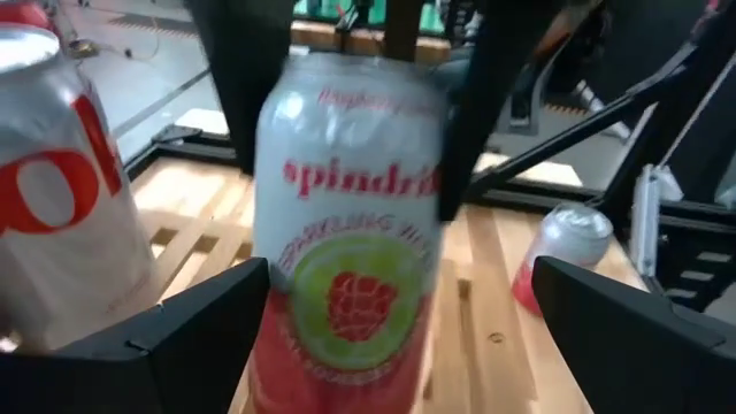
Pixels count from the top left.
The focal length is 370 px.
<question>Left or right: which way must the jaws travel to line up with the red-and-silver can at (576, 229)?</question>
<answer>right</answer>
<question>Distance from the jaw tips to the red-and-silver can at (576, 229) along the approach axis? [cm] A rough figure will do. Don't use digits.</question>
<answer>twenty-four centimetres</answer>
